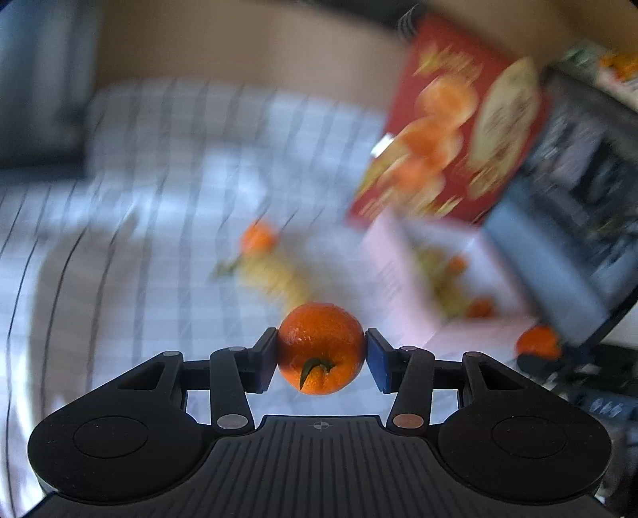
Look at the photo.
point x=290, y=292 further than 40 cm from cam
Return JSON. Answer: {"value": false}
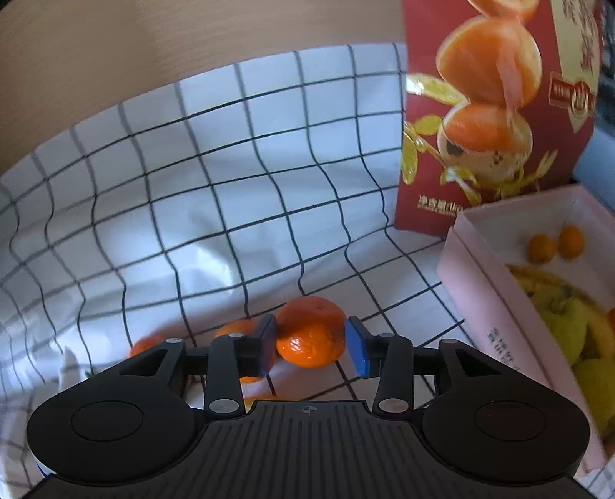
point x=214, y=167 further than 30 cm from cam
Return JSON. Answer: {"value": false}
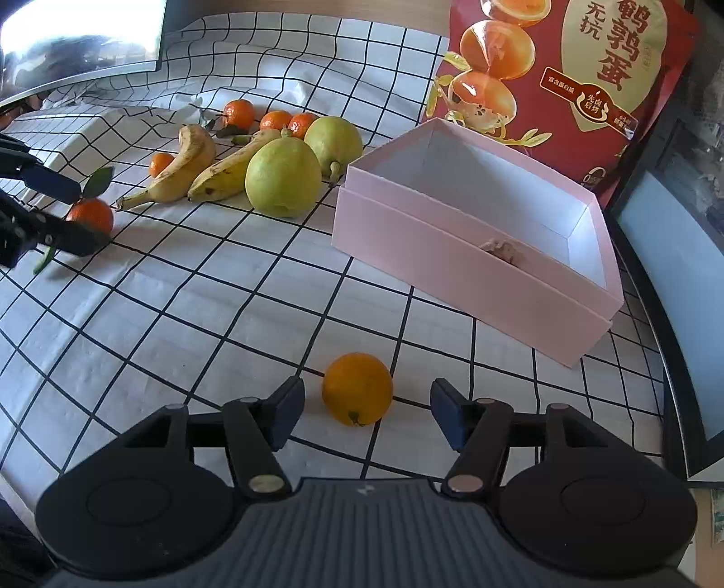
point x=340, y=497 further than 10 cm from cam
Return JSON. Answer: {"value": false}
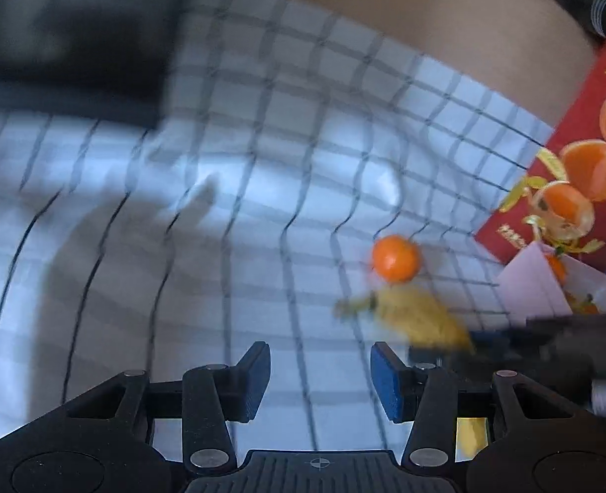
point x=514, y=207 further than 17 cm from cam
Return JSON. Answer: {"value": true}
